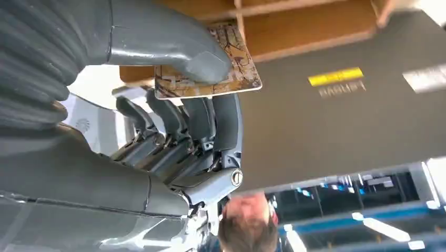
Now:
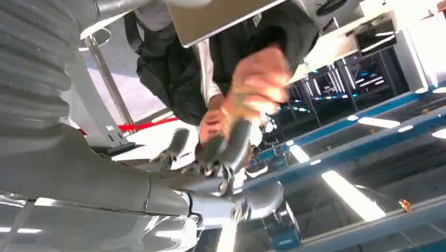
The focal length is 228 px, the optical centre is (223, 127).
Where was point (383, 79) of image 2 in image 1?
[392, 183]
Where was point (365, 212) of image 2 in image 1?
out of view
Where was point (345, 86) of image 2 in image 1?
[353, 180]
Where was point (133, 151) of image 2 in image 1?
hidden
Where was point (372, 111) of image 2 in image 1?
[379, 214]
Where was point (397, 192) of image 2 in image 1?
out of view
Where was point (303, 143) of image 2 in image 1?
[302, 231]
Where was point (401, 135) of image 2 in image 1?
[410, 251]
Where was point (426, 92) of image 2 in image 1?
[438, 209]
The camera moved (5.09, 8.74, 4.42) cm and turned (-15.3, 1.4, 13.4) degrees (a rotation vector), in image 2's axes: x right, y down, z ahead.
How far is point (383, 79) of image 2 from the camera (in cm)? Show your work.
Same point in image 1: (392, 183)
Lens distortion: small
Corrected for the turn = (392, 183) rotated by (15.3, -1.4, -13.4) degrees = (384, 82)
Shift in y = 82 - 79 = 3 px, too small to triangulate
Depth ≈ 531.3 cm
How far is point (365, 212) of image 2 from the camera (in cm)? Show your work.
Same point in image 1: out of view, so can't triangulate
Depth ≈ 231.8 cm
